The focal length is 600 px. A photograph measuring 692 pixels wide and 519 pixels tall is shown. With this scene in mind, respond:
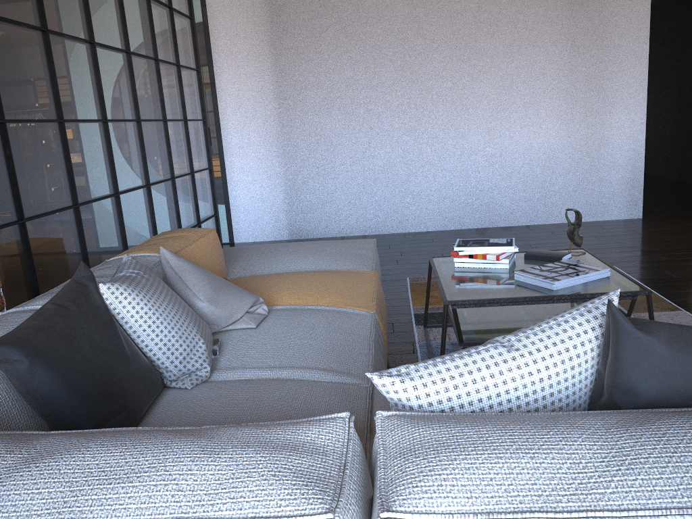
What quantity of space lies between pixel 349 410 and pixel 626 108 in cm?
502

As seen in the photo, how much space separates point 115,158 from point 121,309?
1.78 metres

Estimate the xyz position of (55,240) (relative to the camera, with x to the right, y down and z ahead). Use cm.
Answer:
(-123, -10, 253)

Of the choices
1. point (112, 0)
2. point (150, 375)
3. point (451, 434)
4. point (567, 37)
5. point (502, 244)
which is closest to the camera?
point (451, 434)

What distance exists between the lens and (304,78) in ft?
18.3

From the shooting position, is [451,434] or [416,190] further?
[416,190]

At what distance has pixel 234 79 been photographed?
221 inches

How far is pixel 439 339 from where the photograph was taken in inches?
117

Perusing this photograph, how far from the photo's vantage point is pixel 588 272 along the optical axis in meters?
2.39

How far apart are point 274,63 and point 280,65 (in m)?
0.06

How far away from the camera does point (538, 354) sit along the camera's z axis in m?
1.00

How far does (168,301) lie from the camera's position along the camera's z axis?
176 cm

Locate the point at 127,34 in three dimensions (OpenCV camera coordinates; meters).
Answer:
(-1.22, -1.28, 3.35)

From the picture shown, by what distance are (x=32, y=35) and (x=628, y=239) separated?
14.3 ft

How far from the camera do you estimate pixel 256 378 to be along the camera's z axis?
1733 millimetres

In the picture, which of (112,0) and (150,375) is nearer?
(150,375)

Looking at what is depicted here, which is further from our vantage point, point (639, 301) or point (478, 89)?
point (478, 89)

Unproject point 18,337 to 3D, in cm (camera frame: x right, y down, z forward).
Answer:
(-71, 16, 130)

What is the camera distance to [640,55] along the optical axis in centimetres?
536

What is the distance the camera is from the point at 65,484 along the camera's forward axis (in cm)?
80

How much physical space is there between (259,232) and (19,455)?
5.13 m

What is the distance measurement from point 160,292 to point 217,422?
1.64 feet

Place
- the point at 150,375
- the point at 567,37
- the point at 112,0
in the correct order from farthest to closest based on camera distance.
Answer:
the point at 567,37
the point at 112,0
the point at 150,375
